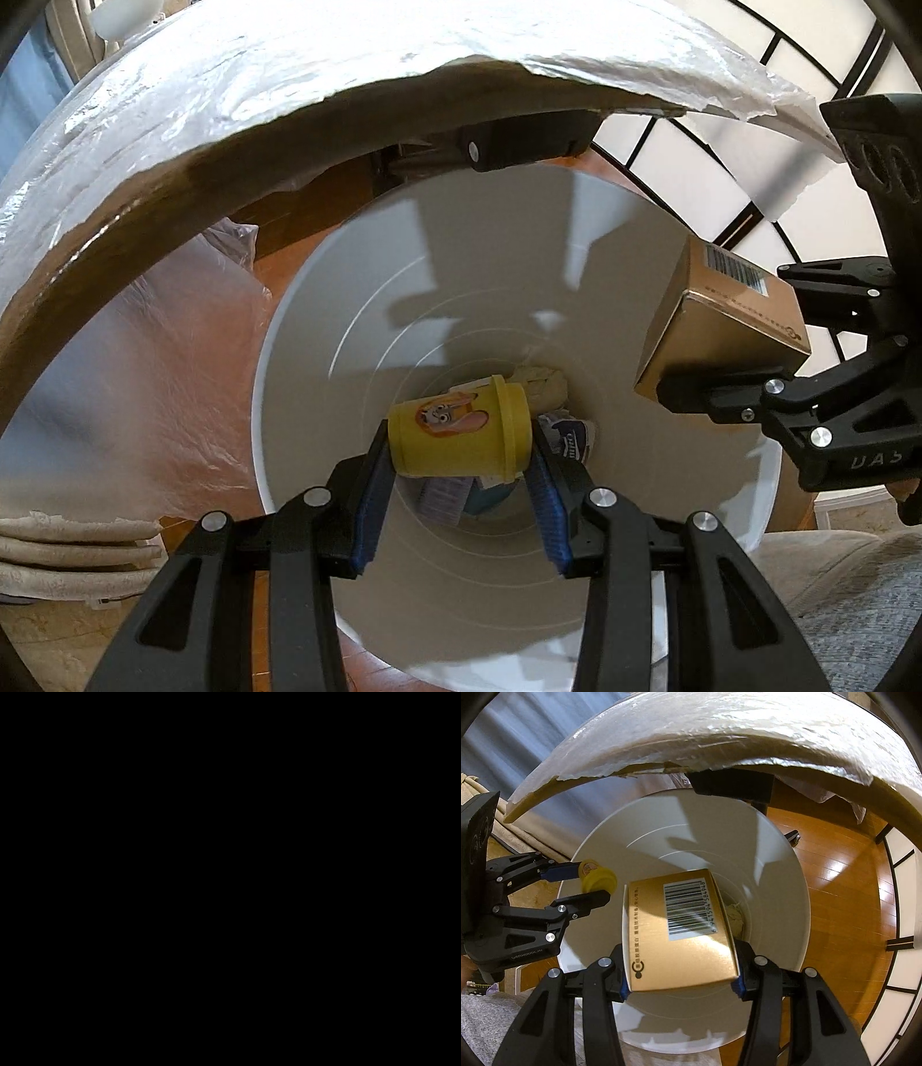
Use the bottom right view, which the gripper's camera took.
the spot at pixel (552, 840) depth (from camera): 21.5 inches.
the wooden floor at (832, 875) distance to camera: 28.1 inches.
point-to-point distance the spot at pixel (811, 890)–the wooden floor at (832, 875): 7.2 inches.
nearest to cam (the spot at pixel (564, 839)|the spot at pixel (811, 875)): The spot at pixel (564, 839).
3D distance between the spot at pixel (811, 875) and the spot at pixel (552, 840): 48.1 inches.
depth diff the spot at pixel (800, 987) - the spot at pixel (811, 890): -26.7 inches.
